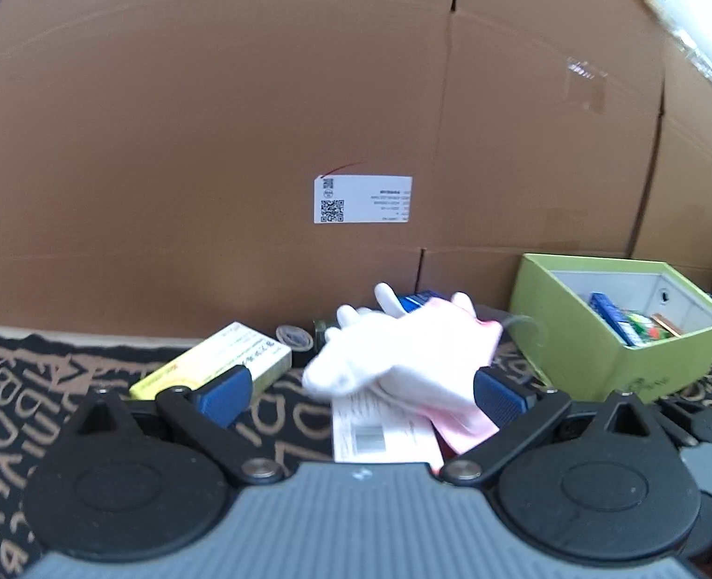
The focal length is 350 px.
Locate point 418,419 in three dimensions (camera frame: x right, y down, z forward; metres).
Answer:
(0.042, 0.088, 0.221)

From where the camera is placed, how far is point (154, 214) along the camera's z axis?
24.9cm

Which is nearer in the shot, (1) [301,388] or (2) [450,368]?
(2) [450,368]

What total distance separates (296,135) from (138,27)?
6.63 inches

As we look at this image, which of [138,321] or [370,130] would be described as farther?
[138,321]

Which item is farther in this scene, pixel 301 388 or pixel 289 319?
pixel 289 319

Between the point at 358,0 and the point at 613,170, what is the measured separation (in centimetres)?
33.8

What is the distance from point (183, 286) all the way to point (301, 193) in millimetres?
134

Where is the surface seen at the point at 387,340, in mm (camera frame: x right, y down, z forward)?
(20, 32, 215)

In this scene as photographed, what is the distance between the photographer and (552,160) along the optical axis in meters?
0.29

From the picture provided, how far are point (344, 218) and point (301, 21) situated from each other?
0.17 m

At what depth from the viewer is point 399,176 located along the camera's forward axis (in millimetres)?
275

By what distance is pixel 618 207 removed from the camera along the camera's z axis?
13.46 inches

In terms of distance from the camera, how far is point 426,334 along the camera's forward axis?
0.23m

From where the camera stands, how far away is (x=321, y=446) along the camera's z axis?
0.717 ft

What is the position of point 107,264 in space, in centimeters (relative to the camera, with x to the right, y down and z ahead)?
(-22.7, -2.2, 25.7)

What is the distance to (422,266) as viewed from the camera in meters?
0.32

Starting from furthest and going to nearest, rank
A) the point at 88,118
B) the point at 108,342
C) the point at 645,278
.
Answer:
1. the point at 645,278
2. the point at 108,342
3. the point at 88,118

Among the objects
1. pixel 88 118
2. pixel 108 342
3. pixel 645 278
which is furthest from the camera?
pixel 645 278

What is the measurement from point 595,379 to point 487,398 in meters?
0.17

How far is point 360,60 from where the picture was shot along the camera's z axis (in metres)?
0.22

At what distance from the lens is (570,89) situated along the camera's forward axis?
0.845ft

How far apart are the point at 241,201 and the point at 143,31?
172 millimetres
